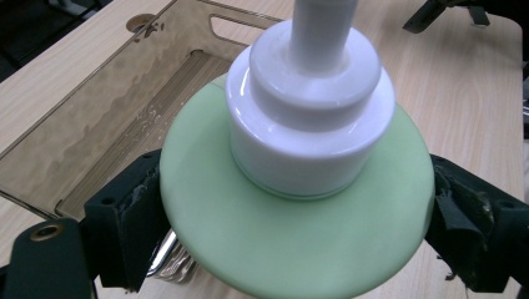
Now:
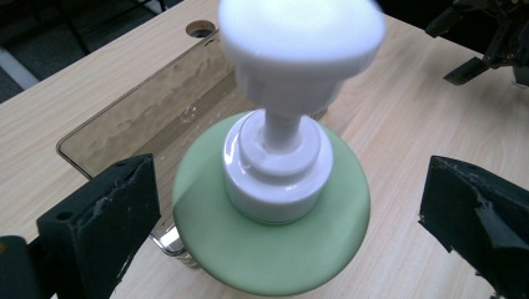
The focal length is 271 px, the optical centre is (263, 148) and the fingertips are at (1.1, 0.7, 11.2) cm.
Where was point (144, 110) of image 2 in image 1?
[90, 118]
